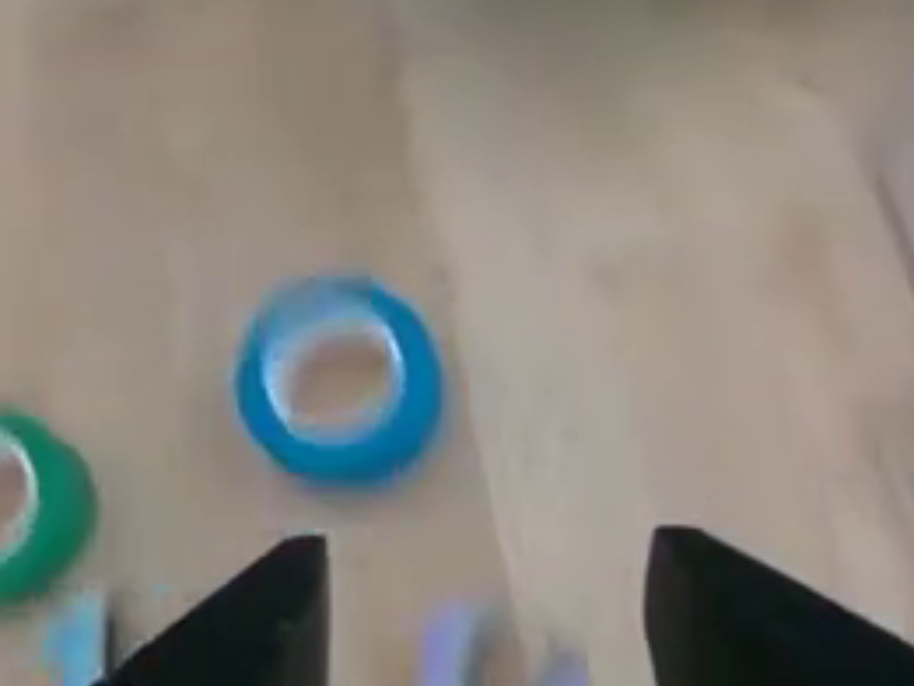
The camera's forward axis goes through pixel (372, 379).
Assuming the axes x right, y down, z forward, what is the location of the blue roll in cm relative to the camera?
(-0.6, 1.9, 33.6)
